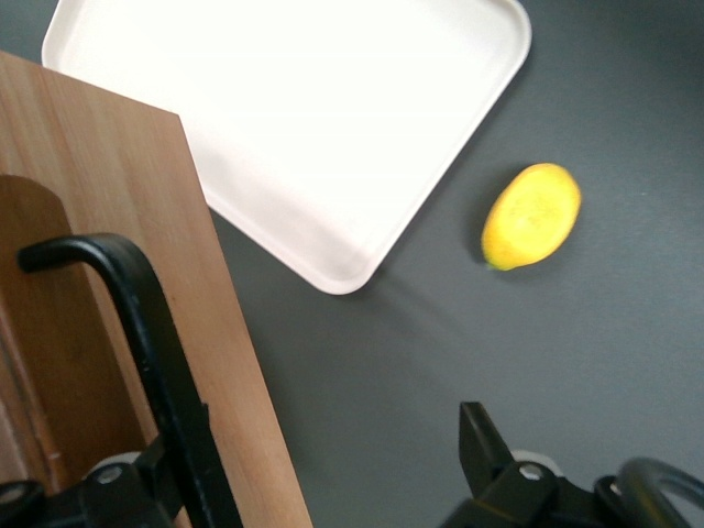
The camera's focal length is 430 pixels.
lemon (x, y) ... x=530, y=216
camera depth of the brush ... Not found.
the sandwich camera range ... Not in this picture.
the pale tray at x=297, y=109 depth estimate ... 36.3 centimeters.
